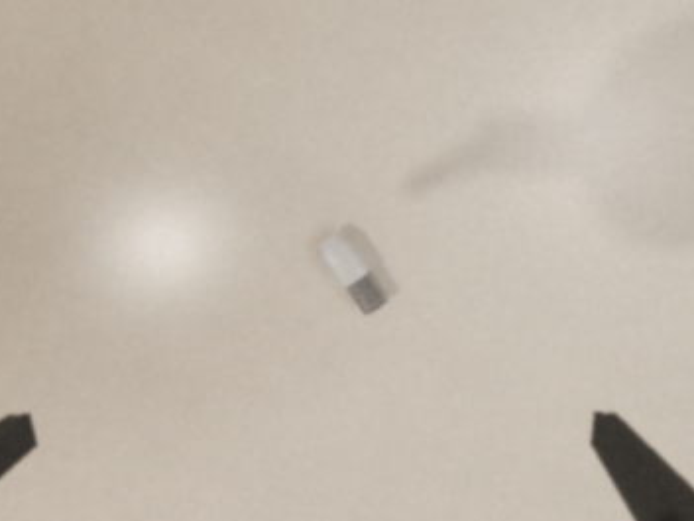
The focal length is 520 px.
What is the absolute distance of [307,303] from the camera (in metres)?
0.23

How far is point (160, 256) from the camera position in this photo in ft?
0.75

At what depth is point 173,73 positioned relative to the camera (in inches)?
8.29

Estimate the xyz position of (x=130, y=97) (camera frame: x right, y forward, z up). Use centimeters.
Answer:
(-8.3, 21.5, 6.3)

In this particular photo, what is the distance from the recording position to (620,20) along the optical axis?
18.7 cm

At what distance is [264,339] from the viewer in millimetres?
234

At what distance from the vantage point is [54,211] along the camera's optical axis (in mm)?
229

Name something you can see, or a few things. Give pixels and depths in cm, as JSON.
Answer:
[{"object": "plug", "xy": [352, 272], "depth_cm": 20.9}]

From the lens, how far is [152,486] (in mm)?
258

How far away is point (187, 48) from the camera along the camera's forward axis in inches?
8.17
